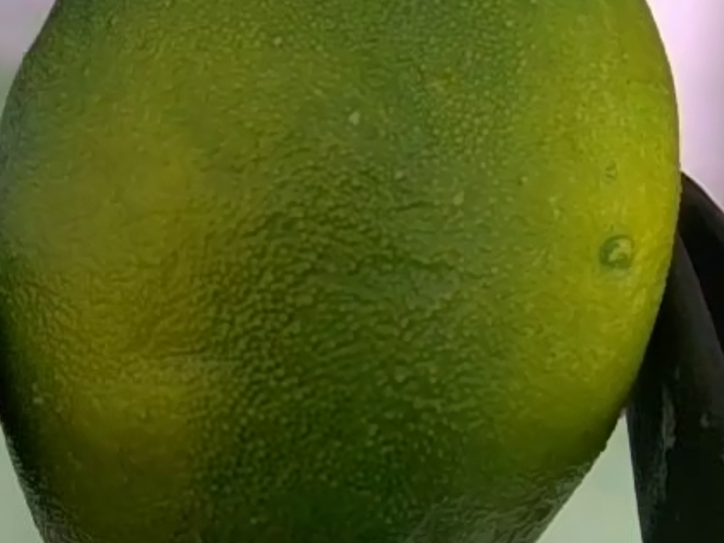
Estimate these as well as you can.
Is it more than 4 cm from the camera to the green lime at pixel (331, 242)? Yes or no?
Yes.
Is it more than 5.2 cm from the camera to pixel (574, 216)? Yes or no?
Yes.
Is it more than 5 cm from the camera to pixel (392, 92)? Yes or no?
Yes.
Is it more than 20 cm from the camera to pixel (119, 340)? Yes or no?
No.
Is it more than 5 cm from the camera to pixel (249, 495)? Yes or no?
Yes.
Is it more than 5.4 cm from the camera to pixel (445, 102)? Yes or no?
Yes.
